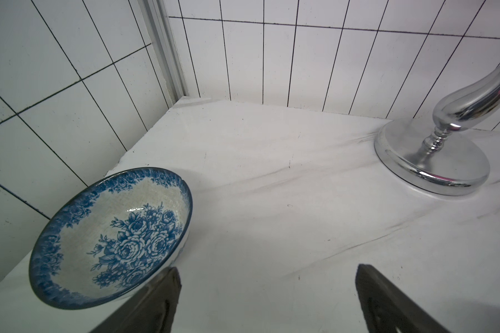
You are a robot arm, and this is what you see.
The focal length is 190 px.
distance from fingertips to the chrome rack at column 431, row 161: 289 mm
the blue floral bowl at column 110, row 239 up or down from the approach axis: down
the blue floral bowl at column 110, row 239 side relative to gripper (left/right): left
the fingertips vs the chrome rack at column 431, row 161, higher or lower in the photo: lower
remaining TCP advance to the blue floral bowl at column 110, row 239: 77 mm
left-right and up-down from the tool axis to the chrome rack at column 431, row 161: right: 234 mm / down: 21 mm
